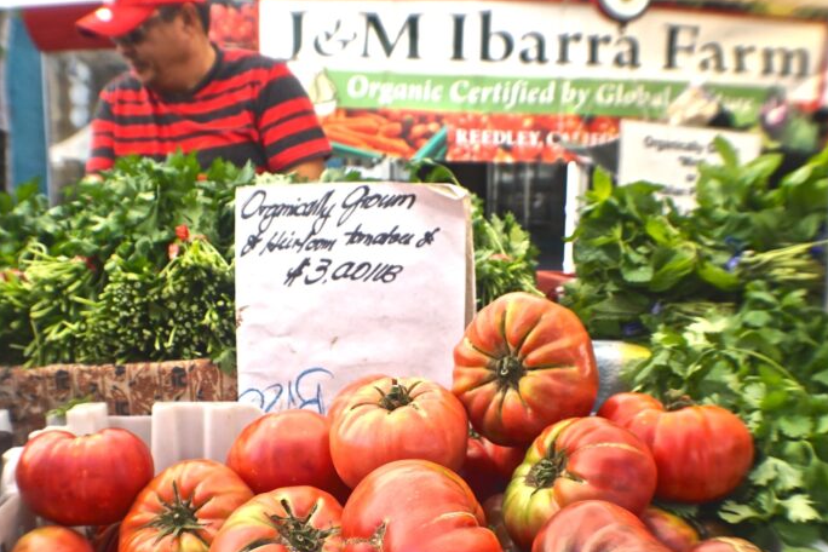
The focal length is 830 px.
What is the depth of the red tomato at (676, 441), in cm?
51.8
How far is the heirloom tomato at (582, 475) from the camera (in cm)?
47.8
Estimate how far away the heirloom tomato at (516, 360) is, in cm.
53.9
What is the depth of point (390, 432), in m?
0.510
